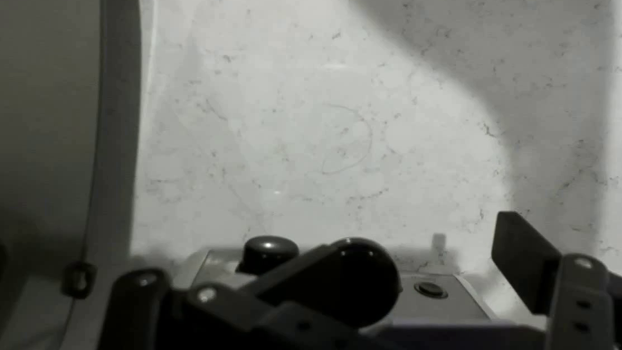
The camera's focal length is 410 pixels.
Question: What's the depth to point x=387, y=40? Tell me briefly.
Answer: I'd estimate 8.5 in.

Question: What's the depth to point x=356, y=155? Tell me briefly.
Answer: I'd estimate 8.9 in.

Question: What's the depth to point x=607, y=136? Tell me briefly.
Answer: I'd estimate 9.1 in.

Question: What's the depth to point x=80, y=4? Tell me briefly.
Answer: I'd estimate 5.9 in.

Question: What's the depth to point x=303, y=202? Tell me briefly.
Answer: I'd estimate 9.1 in.

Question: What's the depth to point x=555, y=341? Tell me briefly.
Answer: I'd estimate 3.0 in.

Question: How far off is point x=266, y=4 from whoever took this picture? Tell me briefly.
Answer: Looks like 8.2 in.

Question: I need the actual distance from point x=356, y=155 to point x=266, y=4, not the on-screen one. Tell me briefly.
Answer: Around 3.6 in.

